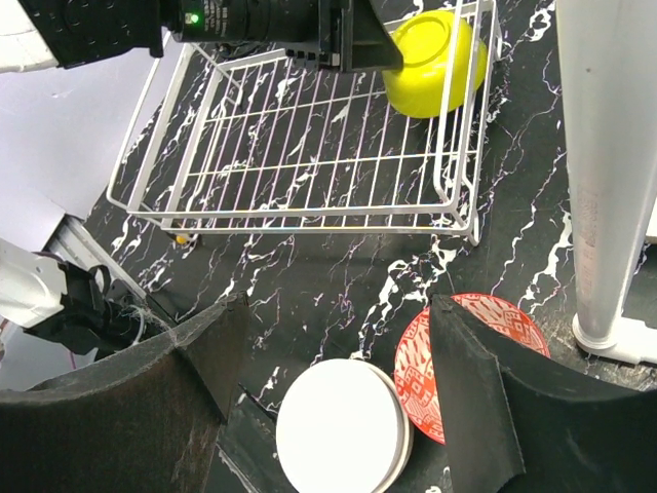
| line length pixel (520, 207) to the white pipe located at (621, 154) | 345mm. |
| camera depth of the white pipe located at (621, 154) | 99mm. |
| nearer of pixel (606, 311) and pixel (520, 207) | Pixel (606, 311). |
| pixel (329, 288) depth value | 502mm. |
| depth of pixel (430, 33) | 426mm. |
